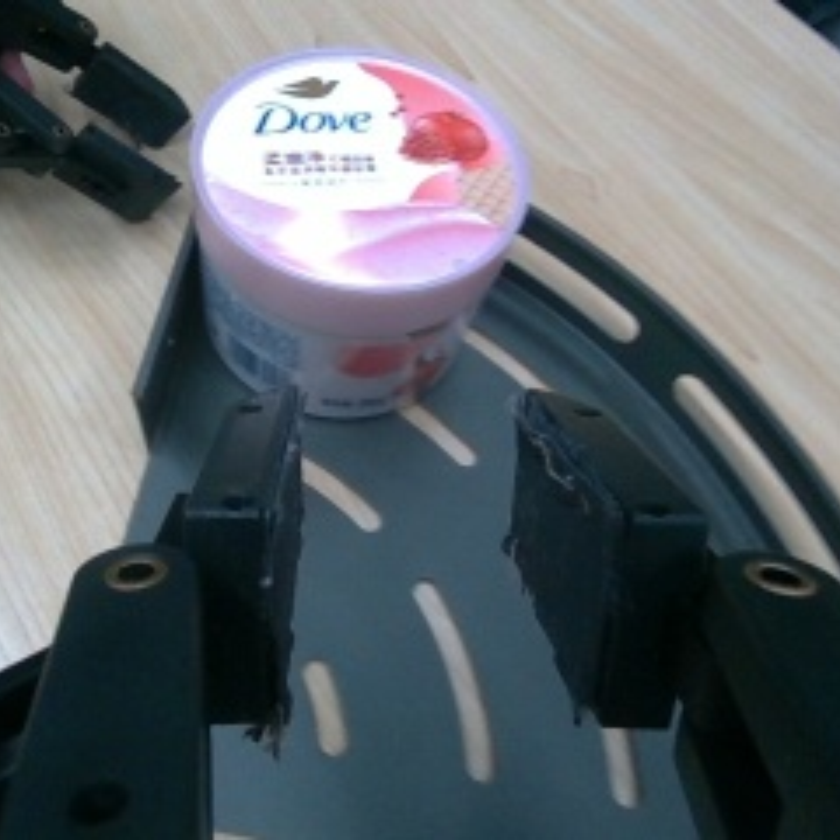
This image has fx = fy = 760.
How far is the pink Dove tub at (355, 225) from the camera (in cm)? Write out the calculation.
Actual size ≈ 8.9 cm
Edges: (190, 159), (484, 290)
Size in pixels = √((484 − 190)² + (290 − 159)²) = 322 px
Depth = focal length × actual size ÷ size in pixels = 760 × 8.9 ÷ 322 = 21.0 cm
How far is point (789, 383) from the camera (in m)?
0.284
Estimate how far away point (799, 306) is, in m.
0.303
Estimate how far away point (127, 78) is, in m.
0.282
